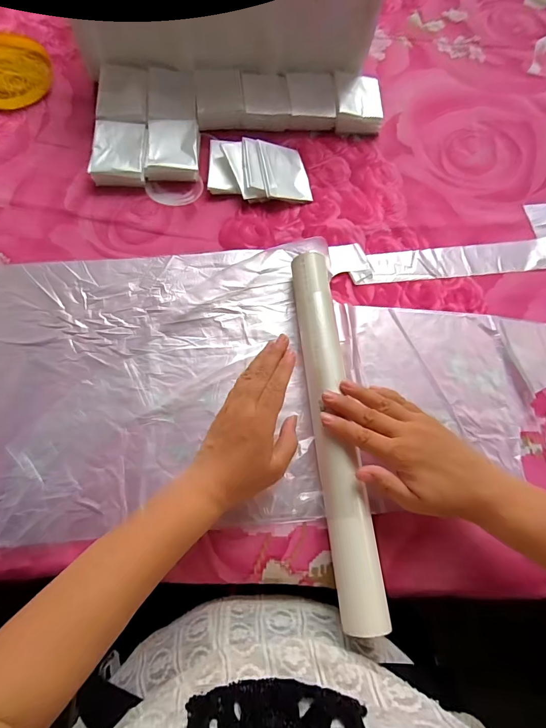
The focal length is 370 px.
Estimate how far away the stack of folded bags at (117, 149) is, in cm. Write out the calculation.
Endpoints: (116, 121), (116, 186)
Actual span ≈ 8.5 cm
Span in the image = 186 - 121 = 65 px
Depth = focal length * actual span / span in the image = 370 * 8.5 / 65 = 48.4 cm
